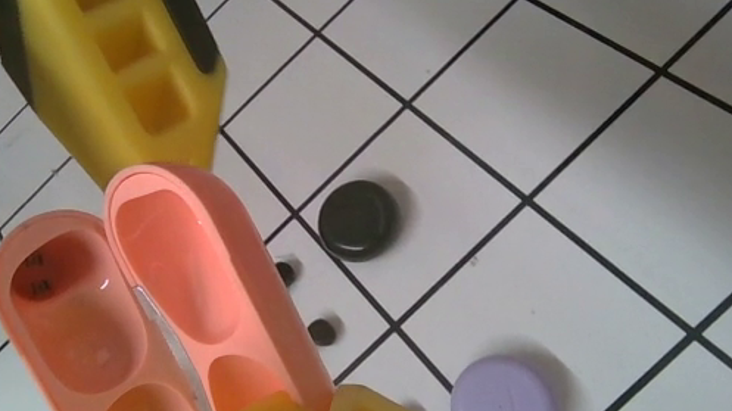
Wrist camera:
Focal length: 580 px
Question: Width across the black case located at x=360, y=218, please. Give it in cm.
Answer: It's about 4.8 centimetres across.

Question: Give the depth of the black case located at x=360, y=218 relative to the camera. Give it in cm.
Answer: About 33.7 centimetres.

